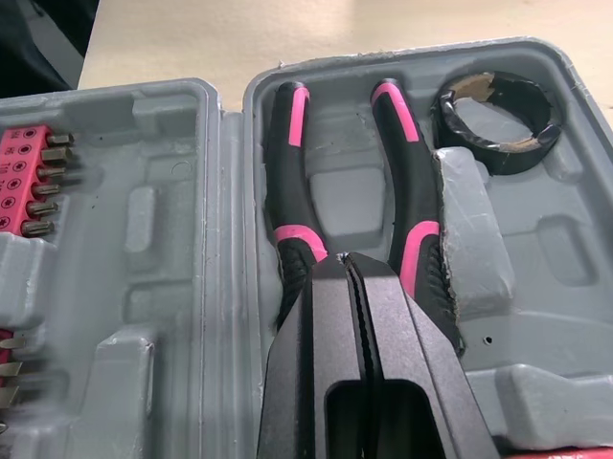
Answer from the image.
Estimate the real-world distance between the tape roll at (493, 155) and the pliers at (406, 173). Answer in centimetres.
3.3

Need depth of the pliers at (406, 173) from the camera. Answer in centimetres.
12.4

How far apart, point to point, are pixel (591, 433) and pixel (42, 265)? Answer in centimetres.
16.5

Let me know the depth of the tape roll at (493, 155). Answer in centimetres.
12.9

